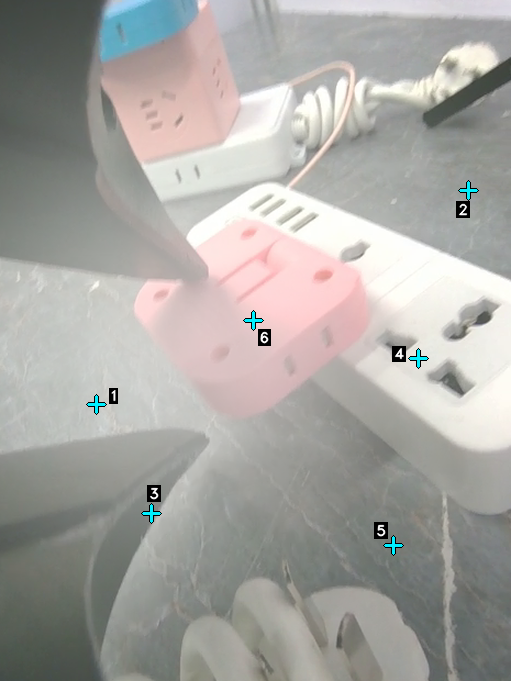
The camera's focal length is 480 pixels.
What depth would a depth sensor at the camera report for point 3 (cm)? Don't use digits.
Ten centimetres.
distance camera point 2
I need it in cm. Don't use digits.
Twenty-three centimetres.
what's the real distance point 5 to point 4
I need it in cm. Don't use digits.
Five centimetres.
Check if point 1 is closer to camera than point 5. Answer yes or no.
No.
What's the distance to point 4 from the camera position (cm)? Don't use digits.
Twelve centimetres.
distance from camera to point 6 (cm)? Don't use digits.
Thirteen centimetres.
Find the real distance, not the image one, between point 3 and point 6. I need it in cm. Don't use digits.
Six centimetres.
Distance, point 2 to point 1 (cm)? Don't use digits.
Nineteen centimetres.
